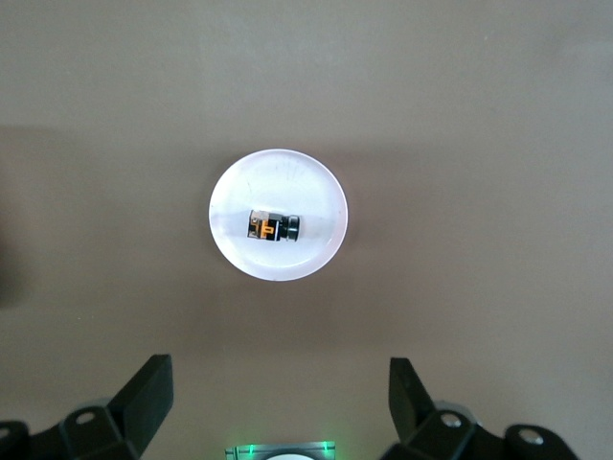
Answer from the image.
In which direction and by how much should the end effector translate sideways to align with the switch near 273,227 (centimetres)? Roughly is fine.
left by 3 cm

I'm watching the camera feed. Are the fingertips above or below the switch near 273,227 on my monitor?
below

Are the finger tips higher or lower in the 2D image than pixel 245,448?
higher

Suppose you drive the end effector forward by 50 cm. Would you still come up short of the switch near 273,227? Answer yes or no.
no

